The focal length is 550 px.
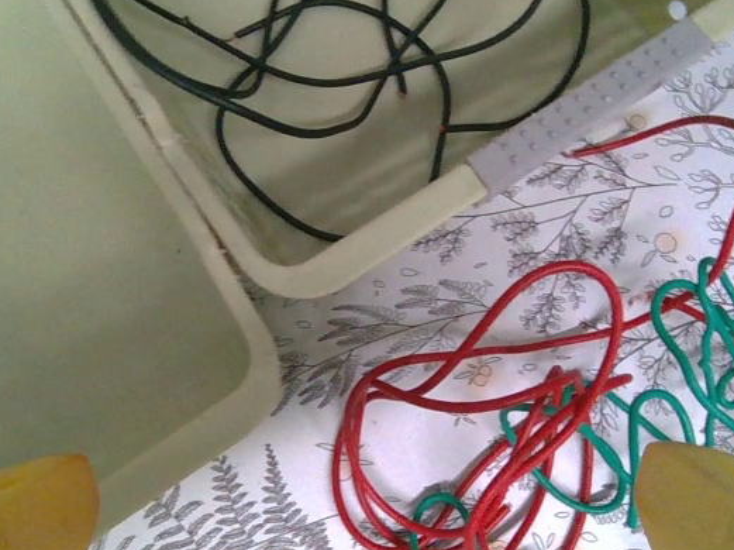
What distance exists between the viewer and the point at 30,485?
7.8 centimetres

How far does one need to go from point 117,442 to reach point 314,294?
12.2 cm

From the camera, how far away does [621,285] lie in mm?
225

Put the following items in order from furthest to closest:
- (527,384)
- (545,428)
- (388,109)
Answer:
(388,109), (527,384), (545,428)

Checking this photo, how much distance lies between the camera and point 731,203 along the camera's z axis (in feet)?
0.764

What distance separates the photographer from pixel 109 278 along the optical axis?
0.725ft

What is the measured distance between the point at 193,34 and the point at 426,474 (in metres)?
0.213

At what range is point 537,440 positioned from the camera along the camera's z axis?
19.2cm

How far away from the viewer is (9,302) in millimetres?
219

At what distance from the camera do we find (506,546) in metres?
0.202

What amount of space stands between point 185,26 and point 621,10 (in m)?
0.196

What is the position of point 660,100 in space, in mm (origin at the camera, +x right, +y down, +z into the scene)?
(129, -77, 243)

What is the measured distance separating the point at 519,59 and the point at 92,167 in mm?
191

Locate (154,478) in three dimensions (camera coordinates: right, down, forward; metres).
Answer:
(-0.052, 0.049, 0.131)

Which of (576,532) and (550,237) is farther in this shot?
(550,237)

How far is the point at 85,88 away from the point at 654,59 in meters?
0.223

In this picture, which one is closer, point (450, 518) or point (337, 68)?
point (450, 518)

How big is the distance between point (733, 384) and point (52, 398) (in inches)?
10.53

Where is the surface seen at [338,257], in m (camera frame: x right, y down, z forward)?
(-0.007, -0.005, 0.142)

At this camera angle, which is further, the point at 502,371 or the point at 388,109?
the point at 388,109

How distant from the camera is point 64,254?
22.3cm

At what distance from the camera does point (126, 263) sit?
222 mm

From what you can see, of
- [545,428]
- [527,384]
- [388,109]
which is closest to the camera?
[545,428]
